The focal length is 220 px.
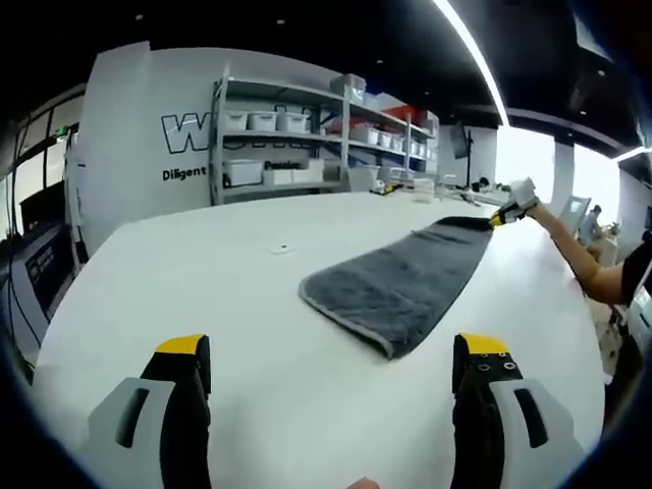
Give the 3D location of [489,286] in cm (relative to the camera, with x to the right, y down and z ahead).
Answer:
(26.0, 7.0, 27.8)

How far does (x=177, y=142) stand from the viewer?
1.75m

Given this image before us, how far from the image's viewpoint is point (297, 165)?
2.88 metres

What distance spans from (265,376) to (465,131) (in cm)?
235.4

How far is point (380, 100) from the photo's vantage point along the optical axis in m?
3.58

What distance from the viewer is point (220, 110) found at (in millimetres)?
1479

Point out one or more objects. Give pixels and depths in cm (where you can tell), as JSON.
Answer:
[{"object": "long ceiling light strip", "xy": [474, 50]}, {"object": "white table", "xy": [182, 285], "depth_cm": 25.6}, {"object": "gray towel", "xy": [403, 285], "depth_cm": 28.2}, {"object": "windows", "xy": [526, 156]}]

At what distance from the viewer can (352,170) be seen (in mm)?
2529

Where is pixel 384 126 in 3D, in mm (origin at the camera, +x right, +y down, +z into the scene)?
(1066, -2310, 3727)

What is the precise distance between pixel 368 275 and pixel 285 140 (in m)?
2.77

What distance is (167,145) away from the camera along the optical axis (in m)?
1.68

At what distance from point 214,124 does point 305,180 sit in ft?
4.27

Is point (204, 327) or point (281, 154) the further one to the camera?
point (281, 154)

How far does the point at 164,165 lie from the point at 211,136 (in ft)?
2.09

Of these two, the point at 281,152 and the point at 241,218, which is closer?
the point at 241,218

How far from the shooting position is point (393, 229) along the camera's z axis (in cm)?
55.5

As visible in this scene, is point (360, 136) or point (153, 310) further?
point (360, 136)

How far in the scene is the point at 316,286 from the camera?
0.27m
